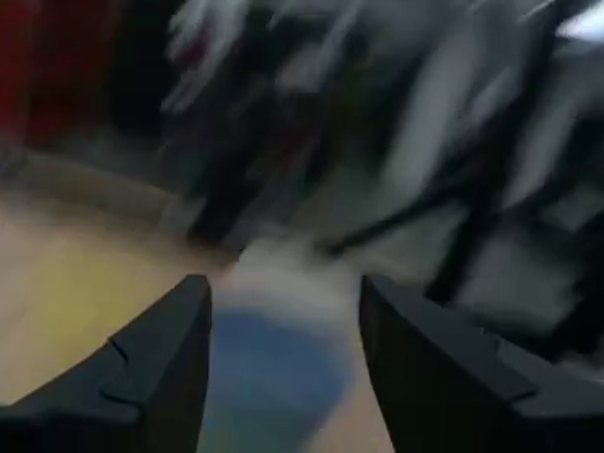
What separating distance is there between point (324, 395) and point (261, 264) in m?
0.250

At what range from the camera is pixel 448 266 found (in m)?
0.834

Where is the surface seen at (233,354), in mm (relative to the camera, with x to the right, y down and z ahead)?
(-64, 117, 485)

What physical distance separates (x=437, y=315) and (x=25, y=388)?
0.358m

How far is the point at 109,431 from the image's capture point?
0.047m

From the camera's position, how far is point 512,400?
63 millimetres

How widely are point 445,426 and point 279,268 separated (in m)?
0.626

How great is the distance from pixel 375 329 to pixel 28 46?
3089mm

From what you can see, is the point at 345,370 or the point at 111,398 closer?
the point at 111,398

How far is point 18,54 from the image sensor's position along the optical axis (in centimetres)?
263.9

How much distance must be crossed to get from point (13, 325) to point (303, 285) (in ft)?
1.167

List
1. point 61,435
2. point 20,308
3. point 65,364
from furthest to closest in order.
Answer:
point 20,308 > point 65,364 > point 61,435

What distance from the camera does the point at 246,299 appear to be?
59.2 centimetres

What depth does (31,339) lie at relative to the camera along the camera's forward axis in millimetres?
402

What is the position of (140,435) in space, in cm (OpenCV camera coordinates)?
(-1.8, 2.3, 5.6)

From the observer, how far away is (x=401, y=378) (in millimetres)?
91

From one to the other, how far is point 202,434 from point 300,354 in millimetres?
165

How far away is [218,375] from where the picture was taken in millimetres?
449

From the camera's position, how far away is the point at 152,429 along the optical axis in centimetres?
6.0

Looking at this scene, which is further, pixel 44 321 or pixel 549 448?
pixel 44 321

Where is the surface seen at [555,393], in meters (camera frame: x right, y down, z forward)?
(0.029, 0.019, 0.065)

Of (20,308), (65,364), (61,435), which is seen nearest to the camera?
(61,435)
